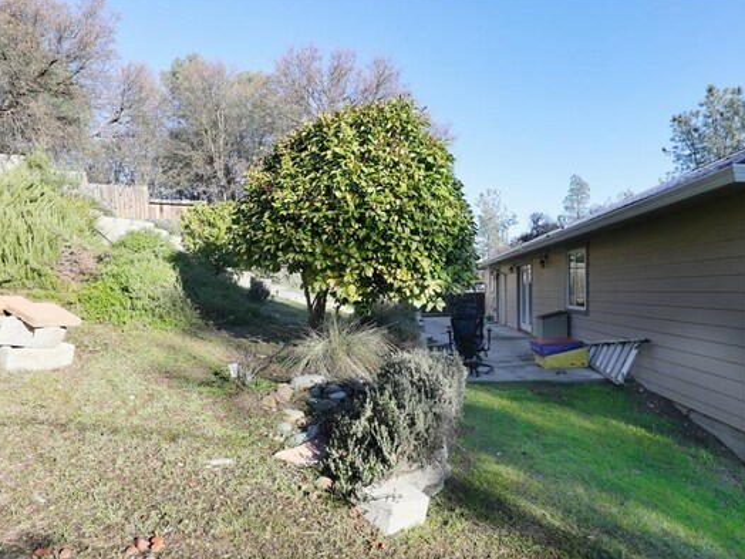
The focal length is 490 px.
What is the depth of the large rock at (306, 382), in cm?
450.4
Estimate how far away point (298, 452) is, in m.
3.28
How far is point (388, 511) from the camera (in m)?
2.72
